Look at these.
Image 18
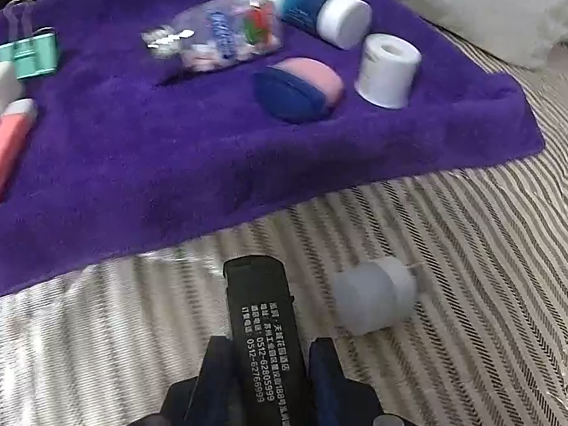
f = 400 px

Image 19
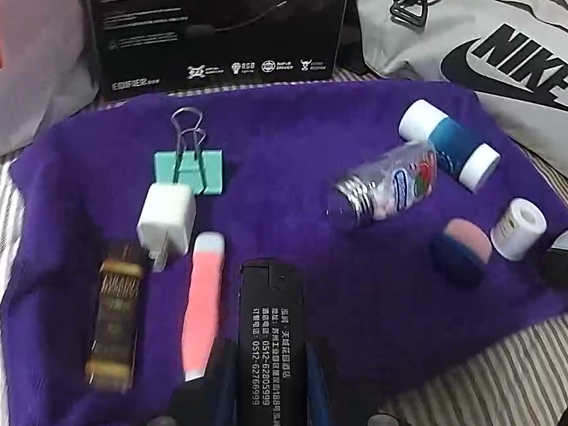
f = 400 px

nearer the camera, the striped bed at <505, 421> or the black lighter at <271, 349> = the black lighter
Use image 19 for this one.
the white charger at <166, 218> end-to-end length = 0.05 metres
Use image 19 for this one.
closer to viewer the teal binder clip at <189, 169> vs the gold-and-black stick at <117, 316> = the gold-and-black stick
